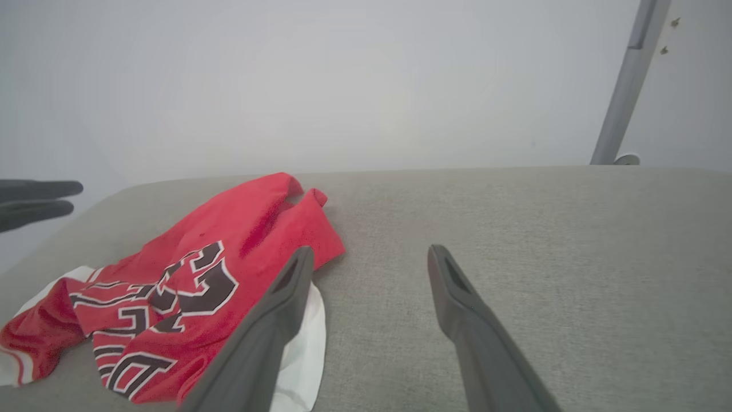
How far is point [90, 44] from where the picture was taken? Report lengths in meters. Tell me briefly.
Measured from the camera, point [90, 44] is 0.564 m away.
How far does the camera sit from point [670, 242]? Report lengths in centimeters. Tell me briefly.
Point [670, 242] sits 24.4 cm from the camera.
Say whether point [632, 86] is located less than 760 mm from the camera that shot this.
Yep.
